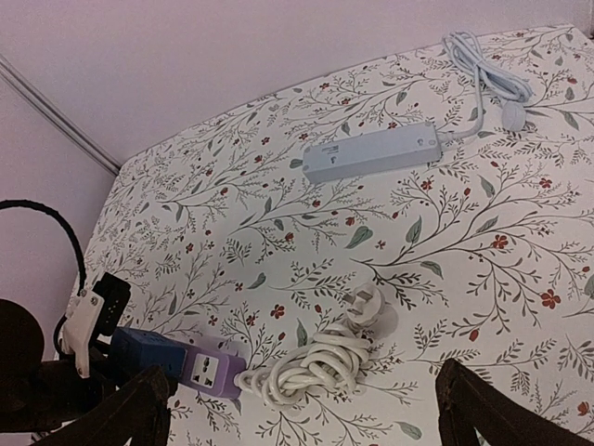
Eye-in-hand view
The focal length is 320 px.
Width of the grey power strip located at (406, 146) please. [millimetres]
approximately 47 millimetres

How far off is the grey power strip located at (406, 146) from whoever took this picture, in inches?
approximately 13.4 inches

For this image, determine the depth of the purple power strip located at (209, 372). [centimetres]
approximately 29.5 centimetres

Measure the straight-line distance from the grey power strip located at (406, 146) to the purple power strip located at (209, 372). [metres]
approximately 0.327 metres

